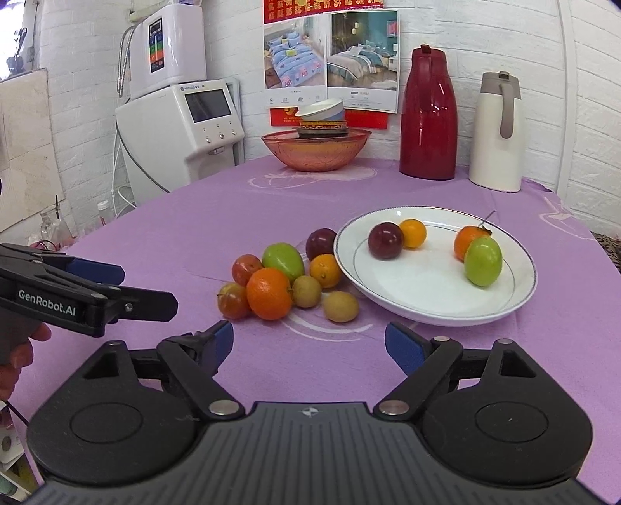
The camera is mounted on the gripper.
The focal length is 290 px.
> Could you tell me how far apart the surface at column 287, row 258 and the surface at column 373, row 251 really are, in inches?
About 3.4 in, straight-line.
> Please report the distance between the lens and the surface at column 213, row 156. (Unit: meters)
I'd say 0.834 m.
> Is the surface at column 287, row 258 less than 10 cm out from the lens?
no
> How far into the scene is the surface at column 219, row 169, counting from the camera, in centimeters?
Maybe 88.0 cm.
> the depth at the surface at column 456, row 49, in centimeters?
Its depth is about 49.5 cm.
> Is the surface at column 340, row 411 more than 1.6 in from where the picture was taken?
yes
